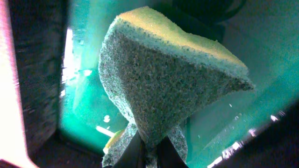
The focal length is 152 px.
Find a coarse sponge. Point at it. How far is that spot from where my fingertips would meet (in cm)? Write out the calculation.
Where the fingertips would meet: at (148, 138), depth ≈ 9.5 cm
Coarse sponge: at (158, 84), depth ≈ 6.7 cm
Forward = object depth - fingertip depth = 6.7 - 9.5 = -2.8 cm
Right of the fingertips ≈ 0.5 cm
Down from the fingertips ≈ -3.4 cm
Distance = √(forward² + right² + down²) = √((-2.8)² + 0.5² + (-3.4)²) = 4.4 cm
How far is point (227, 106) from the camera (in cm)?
11.9
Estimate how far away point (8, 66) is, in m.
0.143
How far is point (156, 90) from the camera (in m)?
0.068
